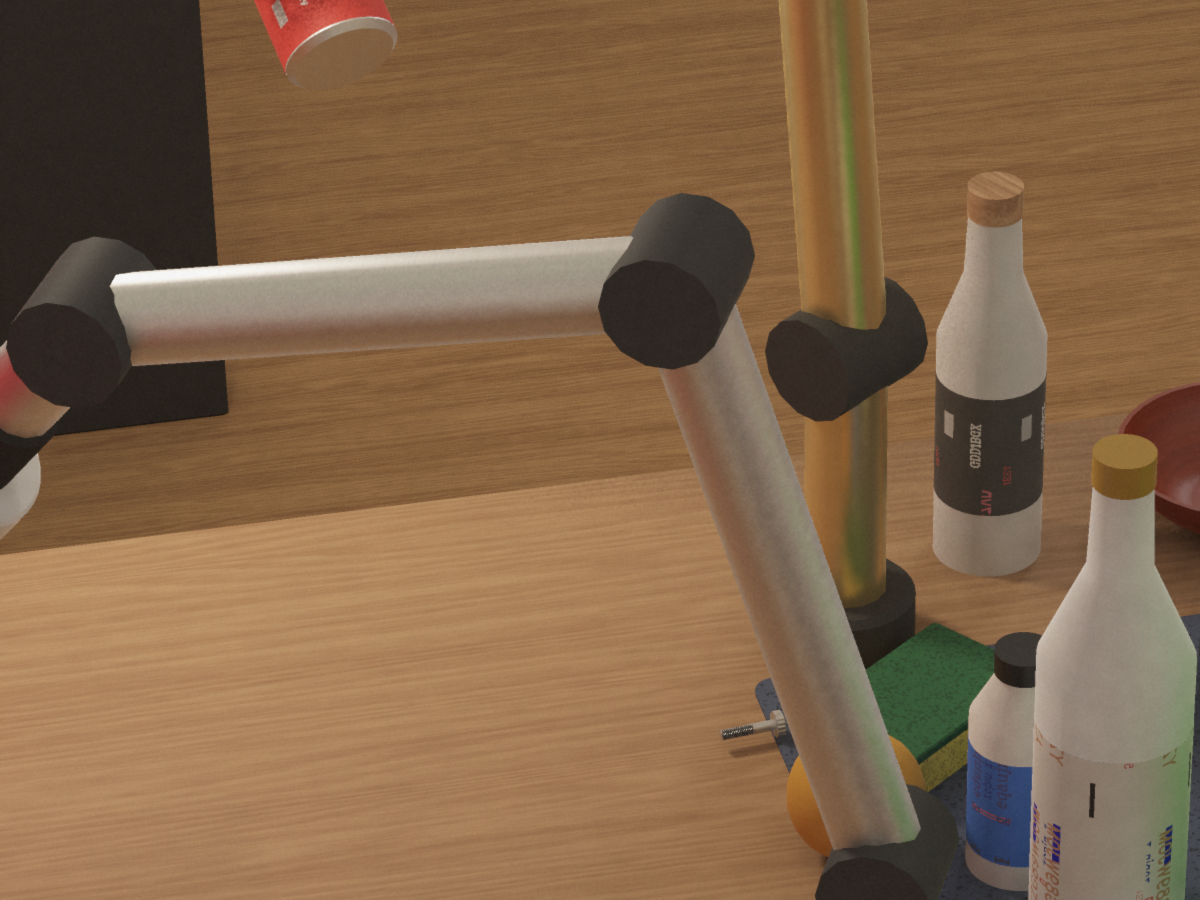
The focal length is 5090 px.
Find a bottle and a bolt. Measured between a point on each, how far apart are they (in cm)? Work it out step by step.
Bottle: pixel (990, 396), depth ≈ 274.3 cm
Bolt: pixel (757, 727), depth ≈ 267.4 cm
Difference in the image plane ≈ 21.6 cm
Depth difference = 274.3 − 267.4 = 6.9 cm
Total distance = √(difference in the image plane² + depth difference²) = √(21.6² + 6.9²) = 22.7 cm
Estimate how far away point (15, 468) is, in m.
2.380
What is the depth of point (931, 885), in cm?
237.0
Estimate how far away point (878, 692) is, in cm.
266.4
